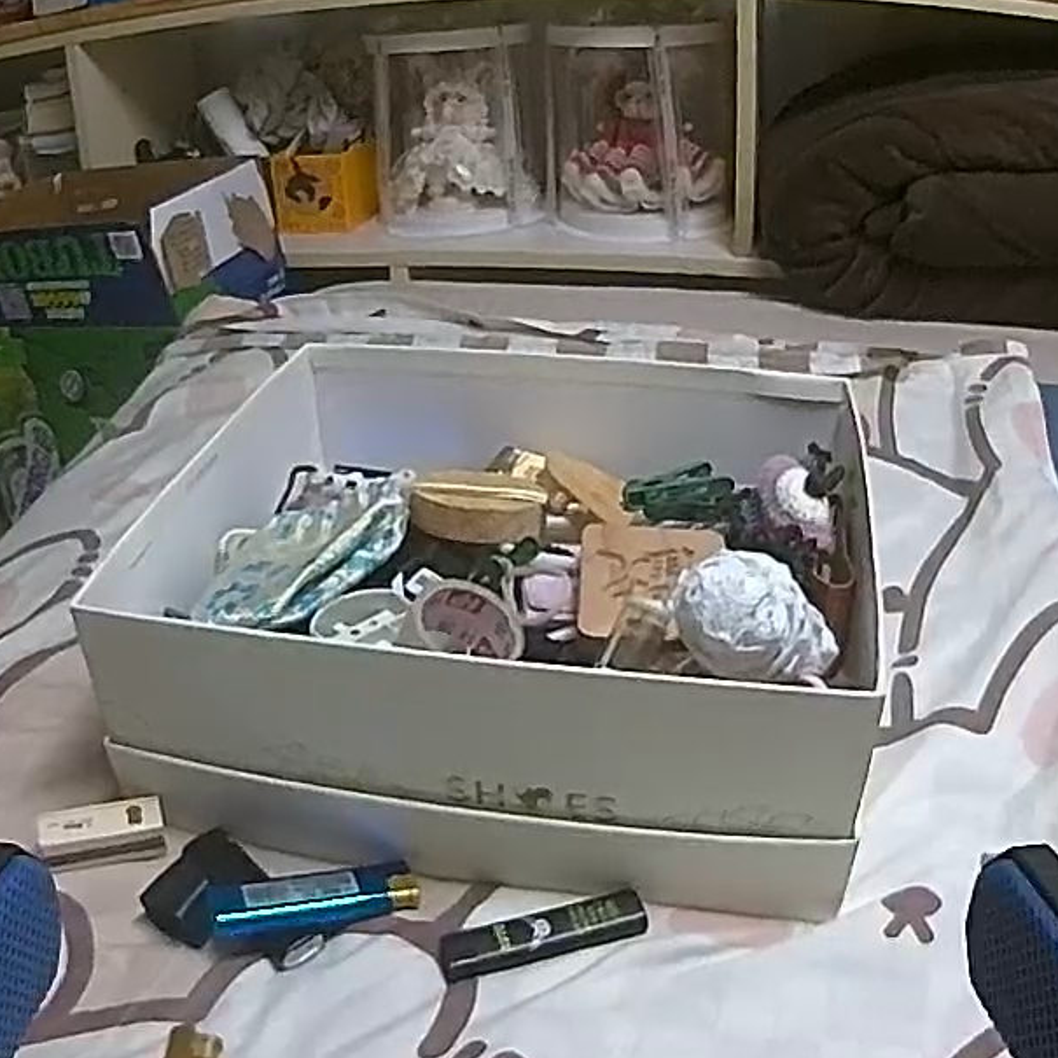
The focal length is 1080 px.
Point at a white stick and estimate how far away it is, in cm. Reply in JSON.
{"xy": [100, 829], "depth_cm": 41.9}
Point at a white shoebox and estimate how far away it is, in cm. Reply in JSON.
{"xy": [476, 724], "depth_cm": 37.8}
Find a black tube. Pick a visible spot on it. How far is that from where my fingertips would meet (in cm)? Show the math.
Where the fingertips would meet: at (529, 840), depth ≈ 12.9 cm
Black tube: at (541, 934), depth ≈ 38.7 cm
Forward = object depth − fingertip depth = 38.7 − 12.9 = 25.8 cm
Right of the fingertips ≈ 0.7 cm
Down from the fingertips ≈ 11.0 cm
Total distance = √(forward² + right² + down²) = √(25.8² + 0.7² + 11.0²) = 28.1 cm
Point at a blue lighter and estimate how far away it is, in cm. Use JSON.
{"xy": [313, 899], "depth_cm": 39.4}
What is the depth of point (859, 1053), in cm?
33.5
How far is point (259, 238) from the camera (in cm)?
100.9
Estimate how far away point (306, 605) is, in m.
0.434
